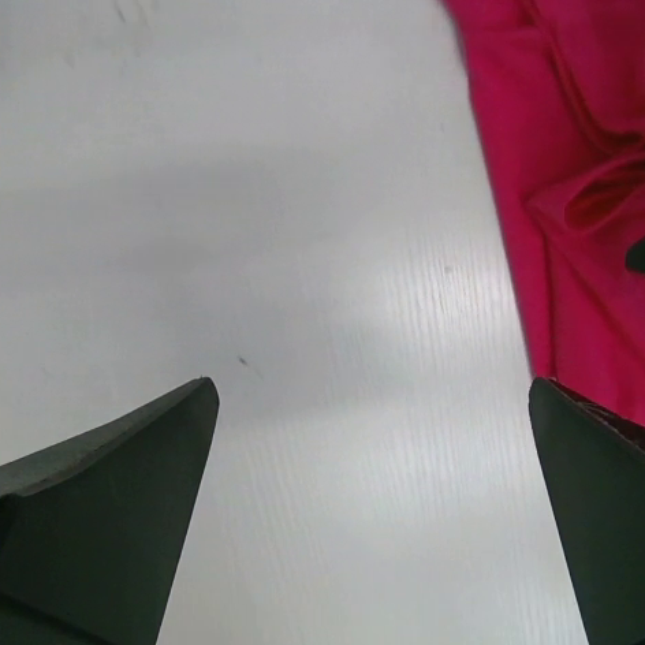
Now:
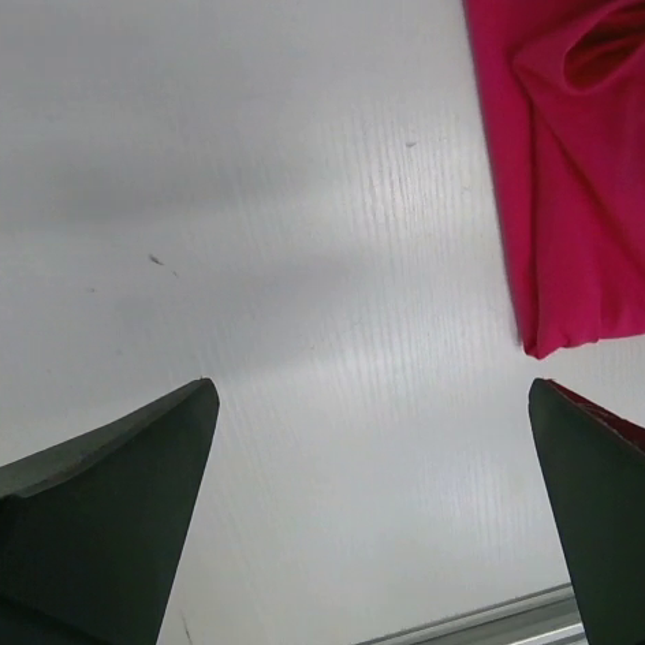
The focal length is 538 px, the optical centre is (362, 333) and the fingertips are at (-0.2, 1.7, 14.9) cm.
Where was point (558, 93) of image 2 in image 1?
[563, 231]
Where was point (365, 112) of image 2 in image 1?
[411, 243]
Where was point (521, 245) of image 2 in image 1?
[542, 343]
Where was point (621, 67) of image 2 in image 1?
[614, 211]
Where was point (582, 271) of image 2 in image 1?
[598, 370]
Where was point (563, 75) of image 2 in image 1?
[564, 219]
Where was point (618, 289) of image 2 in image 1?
[632, 387]
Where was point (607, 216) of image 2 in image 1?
[616, 324]
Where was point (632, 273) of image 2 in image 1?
[642, 373]
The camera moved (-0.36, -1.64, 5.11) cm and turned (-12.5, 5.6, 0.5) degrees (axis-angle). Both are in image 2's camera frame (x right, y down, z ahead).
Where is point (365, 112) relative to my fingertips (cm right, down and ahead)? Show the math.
Same point in image 1: (411, 243)
Lens distortion: small
With the camera's turn undone = (411, 243) rotated by (12.5, -5.6, -0.5) degrees = (358, 116)
Shift in x = 358 - 365 = -7 px, too small to triangulate
Depth ≈ 25.2 cm
Right of the camera = (x - centre x) · depth / focal length = (365 - 362) · 25.2 / 538 = 0.1 cm
Down from the camera = (y - centre y) · depth / focal length = (112 - 333) · 25.2 / 538 = -10.4 cm
Offset = (right, down, depth) - fingertips = (0.1, -10.4, 25.2) - (-0.2, 1.7, 14.9) = (0.3, -12.1, 10.3) cm
Between the fingers? no
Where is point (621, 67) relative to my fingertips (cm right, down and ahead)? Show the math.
Same point in image 1: (614, 211)
Lens distortion: small
With the camera's turn undone = (614, 211) rotated by (12.5, -5.6, -0.5) degrees = (567, 85)
Shift in x = 567 - 621 = -54 px
Pixels from centre = 567 - 362 = 205 px
Depth = (focal length · move right - pixels from centre · move ahead) / shift = (538 · (-0.36) - 205 · 5.11) / (-54) = (-193.68 - 1047.55) / (-54) = -1241.23 / (-54) = 23.0 cm
Right of the camera ≈ 11.4 cm
Down from the camera ≈ -11.7 cm
Offset = (right, down, depth) - fingertips = (11.4, -11.7, 23.0) - (-0.2, 1.7, 14.9) = (11.6, -13.4, 8.1) cm
Between the fingers? no
